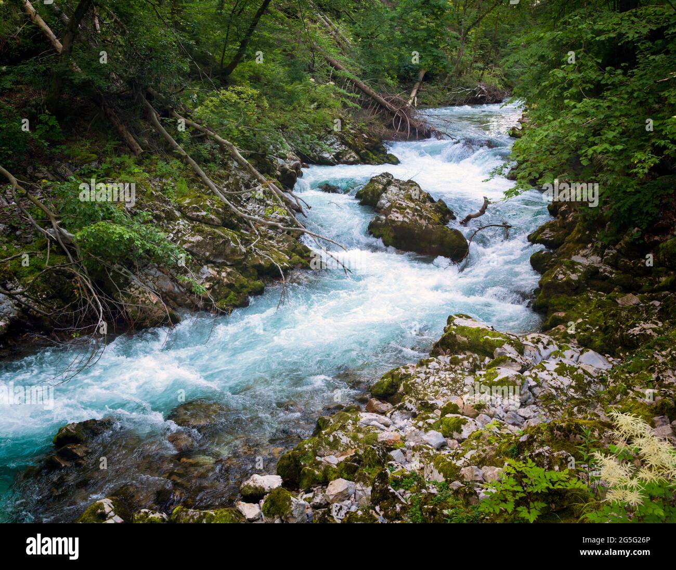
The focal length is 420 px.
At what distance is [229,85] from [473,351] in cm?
1167

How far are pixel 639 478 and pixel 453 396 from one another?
363 centimetres

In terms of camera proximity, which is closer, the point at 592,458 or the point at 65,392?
the point at 592,458

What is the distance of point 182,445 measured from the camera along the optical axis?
20.3 ft

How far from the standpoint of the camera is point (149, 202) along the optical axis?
9.84 m

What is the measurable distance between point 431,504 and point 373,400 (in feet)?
9.64

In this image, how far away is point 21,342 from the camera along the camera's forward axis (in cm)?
771

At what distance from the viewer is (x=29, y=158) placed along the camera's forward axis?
30.2ft

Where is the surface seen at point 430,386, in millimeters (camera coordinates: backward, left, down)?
(-6598, -1458, 1597)

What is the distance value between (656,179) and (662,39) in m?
2.55

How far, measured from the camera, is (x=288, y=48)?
14133 millimetres

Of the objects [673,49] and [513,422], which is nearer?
[513,422]

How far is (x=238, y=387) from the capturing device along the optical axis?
763cm

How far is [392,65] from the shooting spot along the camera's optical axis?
72.8 ft

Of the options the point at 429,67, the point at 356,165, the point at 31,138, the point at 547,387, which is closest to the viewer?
the point at 547,387

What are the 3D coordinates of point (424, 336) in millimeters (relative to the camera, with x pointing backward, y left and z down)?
(-8992, -1853, 1108)

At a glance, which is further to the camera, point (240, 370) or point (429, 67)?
point (429, 67)

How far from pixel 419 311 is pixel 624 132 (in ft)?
17.3

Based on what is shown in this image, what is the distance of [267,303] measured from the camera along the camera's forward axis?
33.8 ft

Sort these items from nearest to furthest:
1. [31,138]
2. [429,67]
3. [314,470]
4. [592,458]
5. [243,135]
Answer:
[592,458] → [314,470] → [31,138] → [243,135] → [429,67]

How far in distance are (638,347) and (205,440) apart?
6.85 m

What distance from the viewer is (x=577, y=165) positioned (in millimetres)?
10375

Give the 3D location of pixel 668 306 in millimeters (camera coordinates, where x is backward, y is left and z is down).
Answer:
(-6977, -5488, 358)
